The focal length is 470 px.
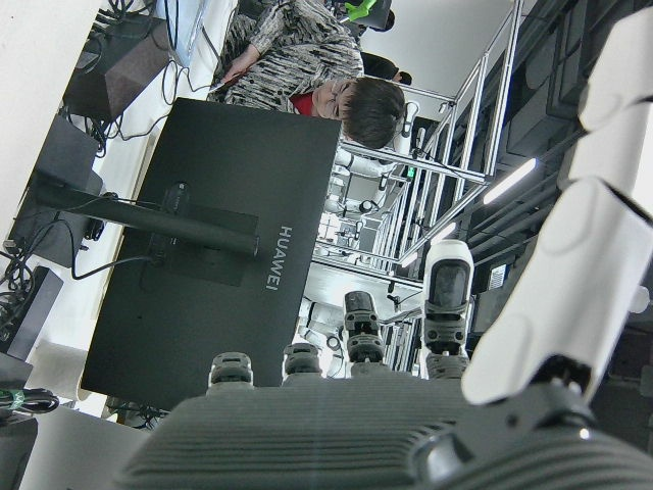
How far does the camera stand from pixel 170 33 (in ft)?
2.90

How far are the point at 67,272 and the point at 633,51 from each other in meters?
0.88

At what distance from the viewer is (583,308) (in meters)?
0.09

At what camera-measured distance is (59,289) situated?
0.78 metres

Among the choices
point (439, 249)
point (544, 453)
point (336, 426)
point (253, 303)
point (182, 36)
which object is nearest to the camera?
point (544, 453)

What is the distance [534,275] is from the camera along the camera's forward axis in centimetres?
9.7

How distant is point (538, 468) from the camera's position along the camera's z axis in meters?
0.08

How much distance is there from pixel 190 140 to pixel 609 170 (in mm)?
807

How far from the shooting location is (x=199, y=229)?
684 mm

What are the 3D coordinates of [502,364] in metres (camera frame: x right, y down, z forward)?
(0.034, 0.022, 0.091)

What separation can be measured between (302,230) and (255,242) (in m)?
0.09

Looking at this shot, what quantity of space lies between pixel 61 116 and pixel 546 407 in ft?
2.42

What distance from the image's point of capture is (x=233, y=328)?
718 millimetres

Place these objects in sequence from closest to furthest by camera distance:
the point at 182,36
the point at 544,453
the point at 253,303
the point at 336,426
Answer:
the point at 544,453 → the point at 336,426 → the point at 253,303 → the point at 182,36

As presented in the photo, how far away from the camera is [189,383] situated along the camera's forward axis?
703 millimetres

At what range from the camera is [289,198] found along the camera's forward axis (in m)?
0.77

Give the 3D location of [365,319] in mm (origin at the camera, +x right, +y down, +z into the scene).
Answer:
(19, 36, 240)

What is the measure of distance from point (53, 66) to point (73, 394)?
536 mm

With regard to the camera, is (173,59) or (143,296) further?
(173,59)

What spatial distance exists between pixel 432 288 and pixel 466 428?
11.9 cm

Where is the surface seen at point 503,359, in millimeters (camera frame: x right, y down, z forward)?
(34, 22, 91)

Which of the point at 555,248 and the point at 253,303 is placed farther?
the point at 253,303

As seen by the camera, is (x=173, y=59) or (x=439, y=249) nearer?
(x=439, y=249)
